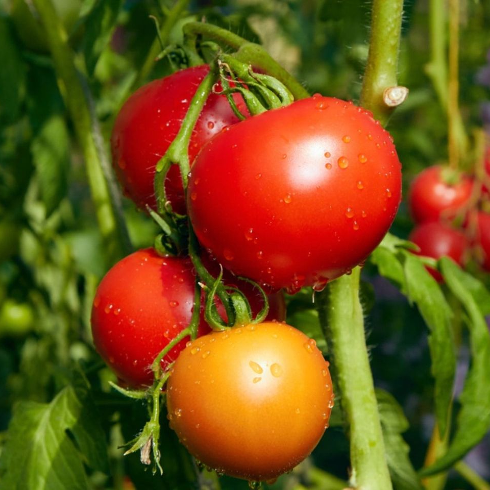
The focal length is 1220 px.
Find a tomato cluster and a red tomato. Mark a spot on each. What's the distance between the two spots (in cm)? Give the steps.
Tomato cluster: at (259, 236), depth ≈ 42.8 cm
Red tomato: at (297, 193), depth ≈ 42.5 cm
Gap in the image plane ≈ 2.0 cm
Depth gap = 42.8 - 42.5 = 0.3 cm
Total distance = √(gap in the image plane² + depth gap²) = √(2.0² + 0.3²) = 2.0 cm
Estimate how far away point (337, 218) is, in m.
0.427
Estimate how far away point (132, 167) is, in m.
0.493
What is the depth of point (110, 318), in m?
0.467
